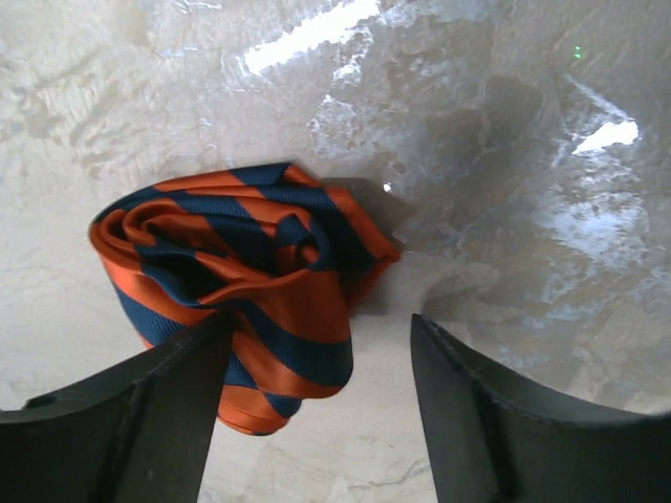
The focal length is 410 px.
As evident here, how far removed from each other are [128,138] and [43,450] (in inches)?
5.21

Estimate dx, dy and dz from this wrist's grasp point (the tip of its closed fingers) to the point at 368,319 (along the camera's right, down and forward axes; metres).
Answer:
(0.019, 0.001, 0.017)

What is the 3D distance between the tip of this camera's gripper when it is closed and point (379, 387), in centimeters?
5.6

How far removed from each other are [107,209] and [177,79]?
5.4cm

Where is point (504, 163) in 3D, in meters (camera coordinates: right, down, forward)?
(0.047, -0.026, 0.118)

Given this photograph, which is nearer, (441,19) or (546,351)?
(441,19)

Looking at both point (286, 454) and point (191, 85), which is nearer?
point (191, 85)

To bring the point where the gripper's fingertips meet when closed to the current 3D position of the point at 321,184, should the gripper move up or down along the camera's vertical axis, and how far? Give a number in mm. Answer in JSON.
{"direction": "up", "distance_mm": 48}

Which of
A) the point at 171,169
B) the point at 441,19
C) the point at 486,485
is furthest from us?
the point at 171,169

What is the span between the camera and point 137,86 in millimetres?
144

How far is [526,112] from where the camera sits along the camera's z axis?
11.0cm

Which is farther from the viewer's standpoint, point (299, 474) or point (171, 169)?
point (299, 474)

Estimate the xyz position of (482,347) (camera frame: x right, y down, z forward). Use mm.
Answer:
(53, 35, 155)

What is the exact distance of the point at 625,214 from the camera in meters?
0.115

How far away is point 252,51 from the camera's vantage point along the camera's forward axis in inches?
4.91

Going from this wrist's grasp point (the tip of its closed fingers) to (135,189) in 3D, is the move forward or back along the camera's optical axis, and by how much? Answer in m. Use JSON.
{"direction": "forward", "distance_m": 0.021}

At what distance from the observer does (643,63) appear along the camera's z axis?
9.7cm

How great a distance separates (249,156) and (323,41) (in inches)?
1.85

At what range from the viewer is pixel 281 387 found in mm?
136

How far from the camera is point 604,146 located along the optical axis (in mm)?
108

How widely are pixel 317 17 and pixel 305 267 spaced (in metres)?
0.071

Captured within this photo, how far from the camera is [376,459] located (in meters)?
0.213

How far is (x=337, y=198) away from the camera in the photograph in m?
0.129

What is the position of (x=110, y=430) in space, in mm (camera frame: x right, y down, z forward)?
(-40, 30, 69)

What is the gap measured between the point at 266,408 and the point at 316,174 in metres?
0.087

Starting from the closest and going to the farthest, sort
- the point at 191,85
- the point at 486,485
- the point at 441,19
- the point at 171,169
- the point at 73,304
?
the point at 486,485 < the point at 441,19 < the point at 191,85 < the point at 171,169 < the point at 73,304

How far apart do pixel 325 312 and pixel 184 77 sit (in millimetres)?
92
